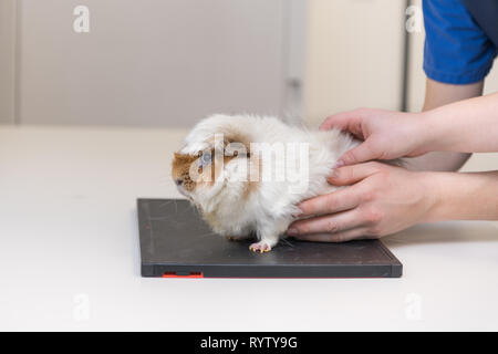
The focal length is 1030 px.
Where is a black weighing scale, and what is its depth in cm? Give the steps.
Position in the image: (235, 259)
Edges: (139, 237), (401, 270)
Size in the image = √((401 − 139)² + (270 − 237)²) = 264 px
True size ≈ 31.0 cm
Depth = focal length × true size ÷ size in the image = 1030 × 31.0 ÷ 264 = 120.9 cm
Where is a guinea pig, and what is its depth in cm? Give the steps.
Position in the image: (256, 174)
Edges: (176, 185), (358, 143)
Size in the image = √((358 − 176)² + (185 − 143)²) = 187 px
True size ≈ 22.0 cm
Depth = focal length × true size ÷ size in the image = 1030 × 22.0 ÷ 187 = 121.2 cm
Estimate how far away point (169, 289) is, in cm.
112.3
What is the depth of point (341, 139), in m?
1.341
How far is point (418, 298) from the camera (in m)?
1.117
